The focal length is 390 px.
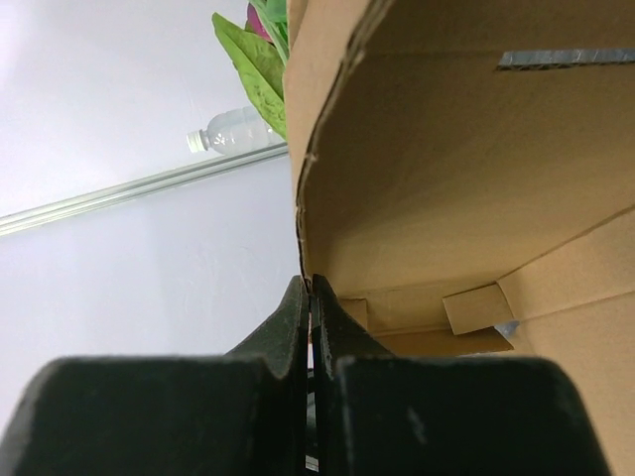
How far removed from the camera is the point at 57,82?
60.5 centimetres

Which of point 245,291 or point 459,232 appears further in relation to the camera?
point 245,291

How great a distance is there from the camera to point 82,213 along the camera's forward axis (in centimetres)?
88.7

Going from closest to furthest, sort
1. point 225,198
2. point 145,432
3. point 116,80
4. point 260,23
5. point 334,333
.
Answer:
1. point 145,432
2. point 334,333
3. point 260,23
4. point 116,80
5. point 225,198

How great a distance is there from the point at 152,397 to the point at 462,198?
0.434 ft

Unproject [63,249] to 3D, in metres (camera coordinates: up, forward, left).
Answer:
(-0.024, 0.857, 0.562)

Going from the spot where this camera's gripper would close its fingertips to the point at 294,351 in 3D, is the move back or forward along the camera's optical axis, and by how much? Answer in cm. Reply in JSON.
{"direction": "back", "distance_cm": 6.8}

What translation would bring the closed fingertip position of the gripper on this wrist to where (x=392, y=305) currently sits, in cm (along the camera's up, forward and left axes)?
(-2.6, 10.5, -5.2)

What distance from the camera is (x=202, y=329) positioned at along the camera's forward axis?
0.80 metres

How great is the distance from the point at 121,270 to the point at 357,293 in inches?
29.74

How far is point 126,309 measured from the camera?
0.81 meters

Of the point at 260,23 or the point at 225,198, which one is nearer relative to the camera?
the point at 260,23

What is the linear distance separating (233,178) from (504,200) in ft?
2.71

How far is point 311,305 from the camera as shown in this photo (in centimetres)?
11.5

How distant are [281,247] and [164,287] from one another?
0.27 m

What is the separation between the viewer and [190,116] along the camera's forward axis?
0.77 metres

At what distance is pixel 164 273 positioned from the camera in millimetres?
841

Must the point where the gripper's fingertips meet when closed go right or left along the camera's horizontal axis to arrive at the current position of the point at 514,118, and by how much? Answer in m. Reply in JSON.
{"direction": "right", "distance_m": 0.055}

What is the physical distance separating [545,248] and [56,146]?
2.681 ft

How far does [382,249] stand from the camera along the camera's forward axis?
0.18 m

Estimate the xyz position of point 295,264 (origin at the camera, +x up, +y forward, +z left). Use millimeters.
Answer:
(-56, 847, 45)

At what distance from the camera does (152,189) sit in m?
0.90

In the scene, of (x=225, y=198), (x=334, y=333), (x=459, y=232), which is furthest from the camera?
(x=225, y=198)

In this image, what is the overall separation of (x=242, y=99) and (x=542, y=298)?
687mm

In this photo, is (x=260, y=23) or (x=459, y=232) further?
(x=260, y=23)

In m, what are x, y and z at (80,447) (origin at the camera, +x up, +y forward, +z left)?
(-0.016, 0.030, 0.018)

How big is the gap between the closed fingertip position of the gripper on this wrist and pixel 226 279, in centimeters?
71.6
